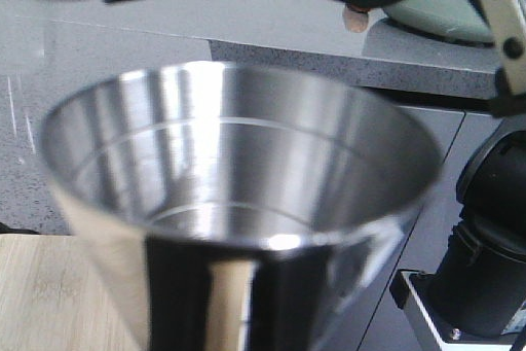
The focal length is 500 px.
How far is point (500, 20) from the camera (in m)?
0.107
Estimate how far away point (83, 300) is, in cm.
23.9
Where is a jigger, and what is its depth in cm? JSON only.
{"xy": [234, 196], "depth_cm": 11.9}
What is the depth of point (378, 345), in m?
1.171
